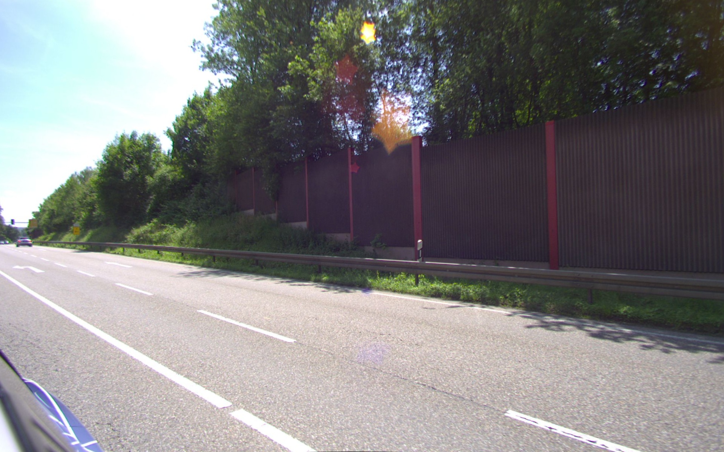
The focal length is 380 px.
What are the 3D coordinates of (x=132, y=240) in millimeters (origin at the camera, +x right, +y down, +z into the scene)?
(-19324, 1295, 32448)

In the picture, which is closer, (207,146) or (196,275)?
(196,275)

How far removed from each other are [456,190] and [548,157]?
8.55ft

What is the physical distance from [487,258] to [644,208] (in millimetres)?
3730

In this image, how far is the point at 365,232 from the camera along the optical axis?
14.6 m

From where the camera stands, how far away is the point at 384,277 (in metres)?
10.6

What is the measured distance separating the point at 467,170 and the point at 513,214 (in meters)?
1.80

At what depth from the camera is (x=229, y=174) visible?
28132 mm

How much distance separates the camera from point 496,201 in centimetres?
1028

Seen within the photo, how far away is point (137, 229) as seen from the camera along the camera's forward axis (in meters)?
33.4

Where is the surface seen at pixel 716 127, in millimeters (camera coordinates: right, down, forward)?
(6937, -1833, 7251)

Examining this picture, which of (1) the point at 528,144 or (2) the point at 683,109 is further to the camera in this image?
(1) the point at 528,144

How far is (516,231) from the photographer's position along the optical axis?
32.6 ft

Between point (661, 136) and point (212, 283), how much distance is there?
37.8 ft

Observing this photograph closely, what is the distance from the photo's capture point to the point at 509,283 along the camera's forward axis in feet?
28.4

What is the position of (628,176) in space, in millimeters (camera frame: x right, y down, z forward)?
(5938, -1024, 8220)

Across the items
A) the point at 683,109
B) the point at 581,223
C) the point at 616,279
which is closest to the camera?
the point at 616,279

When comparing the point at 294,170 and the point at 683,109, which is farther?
the point at 294,170

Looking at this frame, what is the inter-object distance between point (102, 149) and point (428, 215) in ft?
123

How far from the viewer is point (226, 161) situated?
93.3ft

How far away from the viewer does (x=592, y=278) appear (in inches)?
278

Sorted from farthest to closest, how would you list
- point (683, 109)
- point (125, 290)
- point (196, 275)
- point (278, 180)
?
point (278, 180), point (196, 275), point (125, 290), point (683, 109)

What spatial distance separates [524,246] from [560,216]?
115 cm
